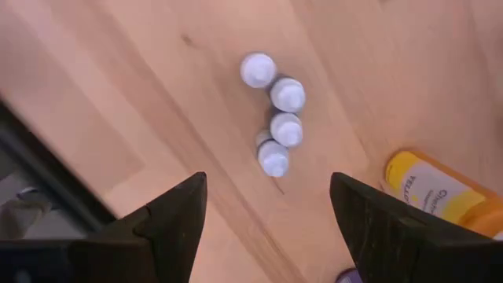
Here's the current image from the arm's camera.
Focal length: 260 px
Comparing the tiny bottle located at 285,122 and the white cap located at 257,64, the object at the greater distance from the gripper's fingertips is the white cap.
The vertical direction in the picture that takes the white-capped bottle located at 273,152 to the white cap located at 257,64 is up.
